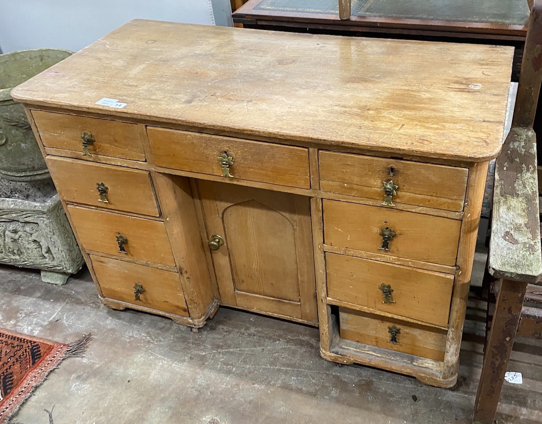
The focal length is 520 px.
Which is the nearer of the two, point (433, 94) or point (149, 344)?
point (433, 94)

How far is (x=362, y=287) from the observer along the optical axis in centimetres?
155

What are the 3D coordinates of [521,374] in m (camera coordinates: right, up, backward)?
(0.83, -0.54, -1.74)

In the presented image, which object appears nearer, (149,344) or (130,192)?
(130,192)

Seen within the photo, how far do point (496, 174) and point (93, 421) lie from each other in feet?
4.79

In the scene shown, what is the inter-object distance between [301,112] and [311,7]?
3.15ft

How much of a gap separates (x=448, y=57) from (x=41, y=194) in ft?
5.99

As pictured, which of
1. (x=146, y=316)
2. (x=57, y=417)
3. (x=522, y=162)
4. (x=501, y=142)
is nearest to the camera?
(x=501, y=142)

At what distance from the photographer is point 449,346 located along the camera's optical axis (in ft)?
5.13

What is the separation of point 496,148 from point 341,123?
355 mm

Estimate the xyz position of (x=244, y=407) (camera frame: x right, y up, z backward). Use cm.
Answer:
(-9, -64, -172)

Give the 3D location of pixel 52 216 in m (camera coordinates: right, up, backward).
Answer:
(-0.85, -0.02, -2.01)

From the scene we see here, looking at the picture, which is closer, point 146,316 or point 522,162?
point 522,162

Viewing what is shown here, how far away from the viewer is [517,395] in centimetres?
168

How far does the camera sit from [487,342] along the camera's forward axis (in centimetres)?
144

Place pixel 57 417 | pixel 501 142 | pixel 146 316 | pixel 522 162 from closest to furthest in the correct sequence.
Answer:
pixel 501 142
pixel 522 162
pixel 57 417
pixel 146 316

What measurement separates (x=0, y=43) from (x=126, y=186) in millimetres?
1762

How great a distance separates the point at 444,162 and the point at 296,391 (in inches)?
37.8

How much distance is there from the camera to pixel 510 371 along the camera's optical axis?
175cm

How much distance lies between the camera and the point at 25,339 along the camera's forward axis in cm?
200

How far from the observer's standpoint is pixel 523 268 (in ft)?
3.73

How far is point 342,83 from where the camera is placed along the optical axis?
4.77 feet

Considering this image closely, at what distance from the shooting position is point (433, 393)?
1713 millimetres
